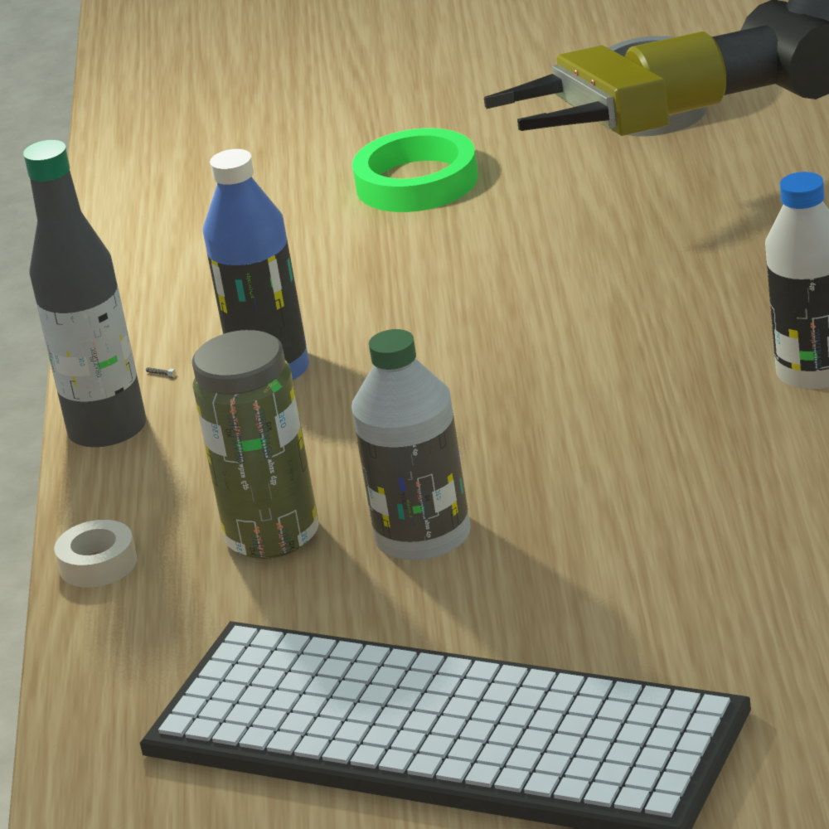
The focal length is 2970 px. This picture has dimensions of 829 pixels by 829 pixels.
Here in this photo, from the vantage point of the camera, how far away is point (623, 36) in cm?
266.1

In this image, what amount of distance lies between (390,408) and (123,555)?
0.224m

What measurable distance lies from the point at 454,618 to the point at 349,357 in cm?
35.8

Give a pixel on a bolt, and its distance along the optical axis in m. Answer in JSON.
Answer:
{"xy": [168, 373], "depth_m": 2.257}

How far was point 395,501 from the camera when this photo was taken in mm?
1987

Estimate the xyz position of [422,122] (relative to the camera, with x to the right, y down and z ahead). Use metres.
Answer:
(0.007, -0.253, 2.571)

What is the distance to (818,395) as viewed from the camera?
2.115 meters

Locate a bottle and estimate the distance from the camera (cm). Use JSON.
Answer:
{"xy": [80, 309], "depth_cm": 212.8}

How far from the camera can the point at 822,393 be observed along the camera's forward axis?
211.7 cm

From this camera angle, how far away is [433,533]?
2.000 m

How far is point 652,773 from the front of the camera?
175.9 centimetres

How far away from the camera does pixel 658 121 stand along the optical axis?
2227 millimetres

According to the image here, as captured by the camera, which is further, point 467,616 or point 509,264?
point 509,264

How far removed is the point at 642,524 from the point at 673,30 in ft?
2.545

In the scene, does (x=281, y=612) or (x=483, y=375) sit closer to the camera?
(x=281, y=612)

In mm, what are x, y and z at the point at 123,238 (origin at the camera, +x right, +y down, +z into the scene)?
(-241, -146, 2464)

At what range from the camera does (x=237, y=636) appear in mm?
1934

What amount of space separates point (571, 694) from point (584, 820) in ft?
0.375
